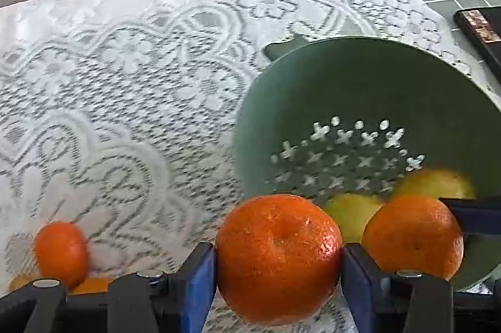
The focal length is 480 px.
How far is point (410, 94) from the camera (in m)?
0.364
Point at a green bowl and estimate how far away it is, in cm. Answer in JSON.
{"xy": [346, 114], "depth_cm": 38.4}
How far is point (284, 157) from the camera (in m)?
0.366
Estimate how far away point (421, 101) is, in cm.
36.3
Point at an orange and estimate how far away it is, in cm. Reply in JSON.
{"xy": [279, 246], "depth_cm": 14.2}
